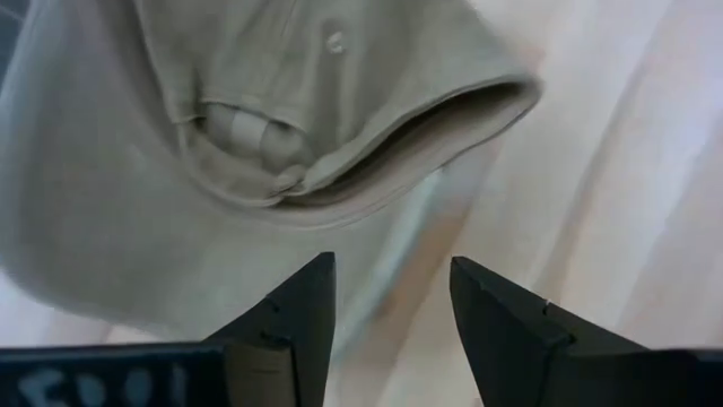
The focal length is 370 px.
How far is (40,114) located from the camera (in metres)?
0.133

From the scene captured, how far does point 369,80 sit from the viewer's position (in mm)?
166

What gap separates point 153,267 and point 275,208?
64 millimetres

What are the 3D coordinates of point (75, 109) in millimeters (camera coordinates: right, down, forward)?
(-112, -38, 140)

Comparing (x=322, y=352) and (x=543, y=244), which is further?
(x=543, y=244)

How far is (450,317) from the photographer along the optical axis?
0.185 m

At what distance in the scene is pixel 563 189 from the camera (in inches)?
7.11

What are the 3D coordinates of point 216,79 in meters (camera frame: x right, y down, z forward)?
(-0.068, -0.058, 0.166)

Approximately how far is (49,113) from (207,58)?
0.210 feet

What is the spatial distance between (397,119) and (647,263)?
0.150m

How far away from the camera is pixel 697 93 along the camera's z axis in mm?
177

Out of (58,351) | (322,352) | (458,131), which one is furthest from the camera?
(458,131)

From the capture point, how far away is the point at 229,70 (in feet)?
0.545

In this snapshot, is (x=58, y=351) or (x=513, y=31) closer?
(x=58, y=351)

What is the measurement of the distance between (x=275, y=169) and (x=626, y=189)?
0.563 ft

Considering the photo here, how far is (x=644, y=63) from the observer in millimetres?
177

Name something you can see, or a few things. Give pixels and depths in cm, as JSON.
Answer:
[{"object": "tan hat", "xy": [282, 135], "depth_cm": 16.7}]

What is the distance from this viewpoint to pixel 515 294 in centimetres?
7.9
